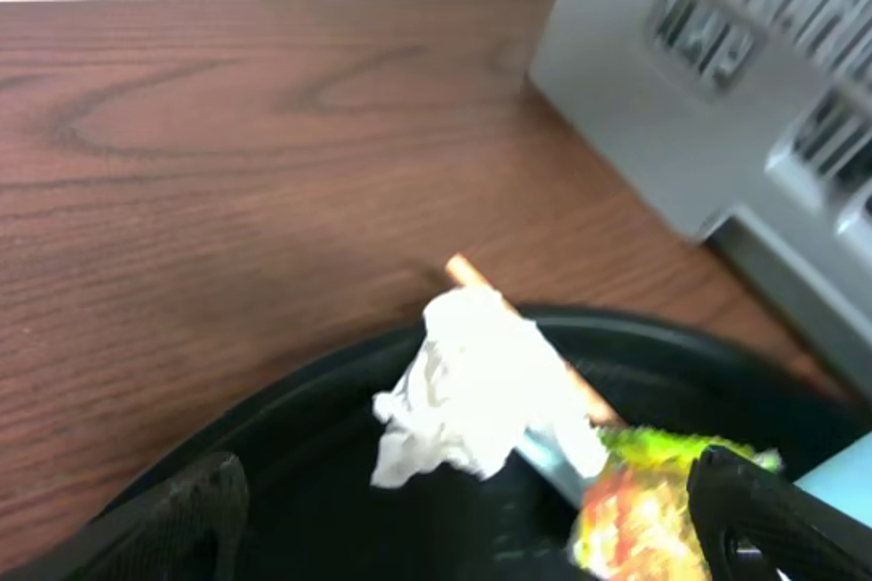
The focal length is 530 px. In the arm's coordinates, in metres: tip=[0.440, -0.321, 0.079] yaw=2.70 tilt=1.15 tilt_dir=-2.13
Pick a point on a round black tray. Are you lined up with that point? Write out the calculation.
Round black tray: at (454, 526)
Going straight down, the gripper lands at: (398, 565)
Offset right in the image ~ 0.016 m
Offset up in the image ~ 0.012 m
Image right, in the arm's axes = (cos(yaw), sin(yaw)) = (cos(2.70), sin(2.70)) = (-0.904, 0.427)
Image up, in the arm's axes = (-sin(yaw), cos(yaw)) = (-0.427, -0.904)
Move = offset right * image right + offset up * image up = 0.016 * (-0.904, 0.427) + 0.012 * (-0.427, -0.904) = (-0.020, -0.004) m
Target = tip + move = (0.440, -0.321) + (-0.020, -0.004) = (0.420, -0.325) m
Length of the move = sqrt((-0.020)**2 + (-0.004)**2) = 0.02040 m
Lined up (within 0.02 m)? 0.02040 >= 0.02, so no
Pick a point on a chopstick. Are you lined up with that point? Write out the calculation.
Chopstick: at (461, 271)
Going straight down, the gripper lands at: (398, 565)
Offset right in the image ~ 0.010 m
Offset up in the image ~ 0.092 m
Image right, in the arm's axes = (cos(yaw), sin(yaw)) = (cos(2.70), sin(2.70)) = (-0.904, 0.427)
Image up, in the arm's axes = (-sin(yaw), cos(yaw)) = (-0.427, -0.904)
Move = offset right * image right + offset up * image up = 0.010 * (-0.904, 0.427) + 0.092 * (-0.427, -0.904) = (-0.048, -0.079) m
Target = tip + move = (0.440, -0.321) + (-0.048, -0.079) = (0.392, -0.400) m
Length of the move = sqrt((-0.048)**2 + (-0.079)**2) = 0.092 m
Lined up (within 0.02 m)? 0.092 >= 0.02, so no
